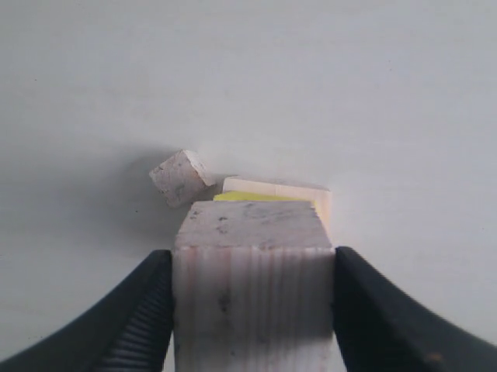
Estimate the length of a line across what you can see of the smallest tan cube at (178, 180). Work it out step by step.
Real size: about 4.4 cm
Edge pixels: (162, 193), (202, 164)
Size in pixels = sqrt((202 - 162)^2 + (193 - 164)^2) = 49 px
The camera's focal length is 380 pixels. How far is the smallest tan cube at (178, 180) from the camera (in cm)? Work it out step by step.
Distance = focal length * real size / size in pixels = 380 * 4.4 / 49 = 34.1 cm
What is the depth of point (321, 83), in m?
0.350
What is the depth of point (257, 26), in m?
0.362
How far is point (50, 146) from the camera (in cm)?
40.5
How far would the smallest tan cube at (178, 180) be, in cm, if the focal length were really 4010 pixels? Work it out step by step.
Distance = focal length * real size / size in pixels = 4010 * 4.4 / 49 = 360.1 cm
